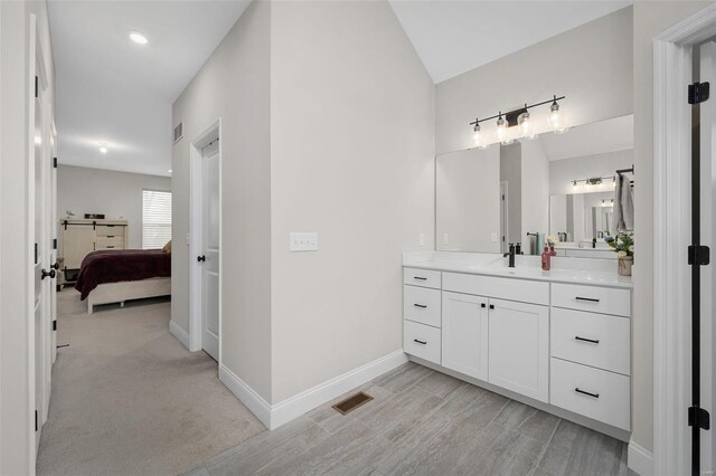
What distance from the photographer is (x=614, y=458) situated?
1.61 m

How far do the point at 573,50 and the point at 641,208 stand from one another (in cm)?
149

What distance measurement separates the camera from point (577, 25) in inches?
90.4

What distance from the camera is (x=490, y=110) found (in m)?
2.80

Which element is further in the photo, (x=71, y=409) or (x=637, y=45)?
(x=71, y=409)

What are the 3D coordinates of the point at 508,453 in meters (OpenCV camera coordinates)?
(0.80, 1.14, 1.67)

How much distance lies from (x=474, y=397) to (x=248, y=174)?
2223 millimetres

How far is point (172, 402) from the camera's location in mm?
2172

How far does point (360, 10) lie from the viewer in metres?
2.43

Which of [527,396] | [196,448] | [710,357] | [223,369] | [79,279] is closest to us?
[710,357]

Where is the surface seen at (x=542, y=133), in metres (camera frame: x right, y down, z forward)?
(1.48, -0.84, 2.52)

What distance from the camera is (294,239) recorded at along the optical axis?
6.55ft

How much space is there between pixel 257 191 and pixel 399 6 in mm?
2057

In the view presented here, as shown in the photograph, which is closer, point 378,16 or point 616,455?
point 616,455

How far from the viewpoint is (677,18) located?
4.65 ft

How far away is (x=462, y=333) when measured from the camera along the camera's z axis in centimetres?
237

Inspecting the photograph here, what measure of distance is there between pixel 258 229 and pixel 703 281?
2.29m

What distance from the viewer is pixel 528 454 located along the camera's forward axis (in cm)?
166

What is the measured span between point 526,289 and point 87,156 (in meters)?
8.14

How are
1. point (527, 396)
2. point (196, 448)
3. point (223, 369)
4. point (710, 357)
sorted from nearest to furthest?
point (710, 357), point (196, 448), point (527, 396), point (223, 369)

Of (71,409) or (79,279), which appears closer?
(71,409)

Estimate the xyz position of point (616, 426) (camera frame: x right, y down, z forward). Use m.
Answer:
(1.40, 1.02, 1.69)

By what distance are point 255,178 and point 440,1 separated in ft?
6.85
